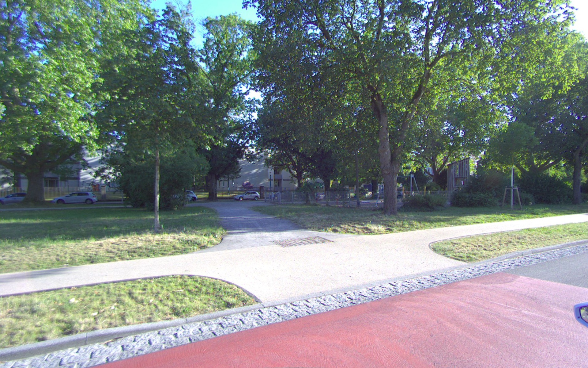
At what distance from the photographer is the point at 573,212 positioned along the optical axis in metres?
16.5

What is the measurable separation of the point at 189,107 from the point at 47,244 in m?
4.66

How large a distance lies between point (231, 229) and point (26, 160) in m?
23.7

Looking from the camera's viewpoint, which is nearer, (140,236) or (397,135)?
(140,236)

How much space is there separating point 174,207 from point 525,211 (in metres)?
20.4

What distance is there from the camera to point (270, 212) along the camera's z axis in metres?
15.6

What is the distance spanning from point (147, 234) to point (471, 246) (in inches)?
345

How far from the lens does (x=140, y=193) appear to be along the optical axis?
18.6 metres

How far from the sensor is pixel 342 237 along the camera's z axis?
871cm

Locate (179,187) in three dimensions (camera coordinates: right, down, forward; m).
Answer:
(-7.84, 0.08, 20.16)

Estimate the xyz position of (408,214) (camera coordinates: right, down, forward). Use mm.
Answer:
(4782, 1173, 12909)

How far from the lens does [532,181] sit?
24.0 m

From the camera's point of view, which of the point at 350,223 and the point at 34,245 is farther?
the point at 350,223

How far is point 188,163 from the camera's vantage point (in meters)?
17.4

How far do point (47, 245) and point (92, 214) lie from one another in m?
8.25

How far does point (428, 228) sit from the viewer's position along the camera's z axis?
10.6 metres

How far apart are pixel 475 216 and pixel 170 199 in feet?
54.1

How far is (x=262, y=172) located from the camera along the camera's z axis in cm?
6708

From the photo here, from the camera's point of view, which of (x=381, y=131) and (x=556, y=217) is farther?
(x=556, y=217)

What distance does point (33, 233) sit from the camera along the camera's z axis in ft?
29.3

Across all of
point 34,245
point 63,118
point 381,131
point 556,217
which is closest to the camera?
point 34,245

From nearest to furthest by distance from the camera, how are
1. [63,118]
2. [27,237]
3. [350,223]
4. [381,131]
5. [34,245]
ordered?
[34,245], [27,237], [350,223], [381,131], [63,118]

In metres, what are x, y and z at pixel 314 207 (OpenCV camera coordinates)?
(1.09, 1.18, 17.41)
